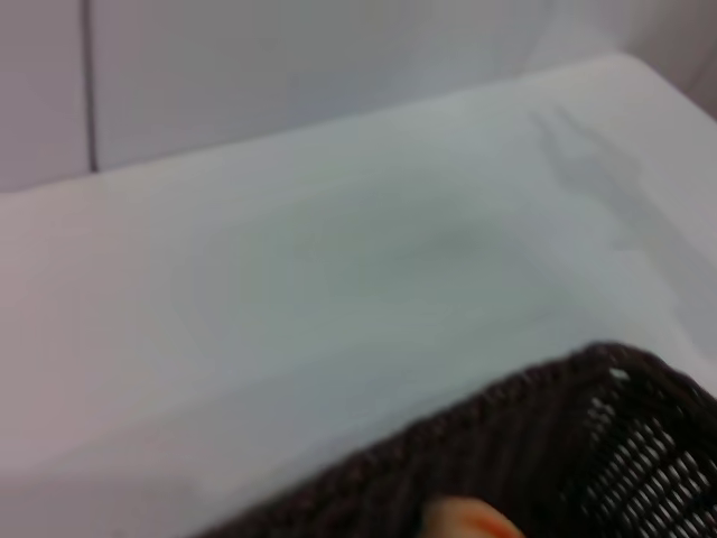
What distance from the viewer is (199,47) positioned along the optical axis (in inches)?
20.85

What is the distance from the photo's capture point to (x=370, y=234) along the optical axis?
58.8cm

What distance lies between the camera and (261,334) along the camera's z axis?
50.3 cm

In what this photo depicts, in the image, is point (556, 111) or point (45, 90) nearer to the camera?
point (45, 90)

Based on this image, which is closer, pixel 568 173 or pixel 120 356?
pixel 120 356

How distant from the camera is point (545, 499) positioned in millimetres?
478

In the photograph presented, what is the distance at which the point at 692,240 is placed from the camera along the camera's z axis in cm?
66.8

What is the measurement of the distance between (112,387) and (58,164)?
0.653 ft

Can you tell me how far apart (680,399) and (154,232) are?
391 millimetres

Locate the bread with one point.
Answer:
(471, 521)

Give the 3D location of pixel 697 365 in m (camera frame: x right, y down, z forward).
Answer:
(0.283, 0.077, 0.564)

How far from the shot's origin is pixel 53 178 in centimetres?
55.3

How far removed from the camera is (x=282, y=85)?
1.977ft

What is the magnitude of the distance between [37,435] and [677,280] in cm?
53.7

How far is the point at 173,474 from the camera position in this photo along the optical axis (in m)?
0.427

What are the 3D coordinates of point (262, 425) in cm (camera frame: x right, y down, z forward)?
(-5.9, 10.3, 45.9)

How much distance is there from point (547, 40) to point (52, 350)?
0.592 meters

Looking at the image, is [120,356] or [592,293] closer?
[120,356]
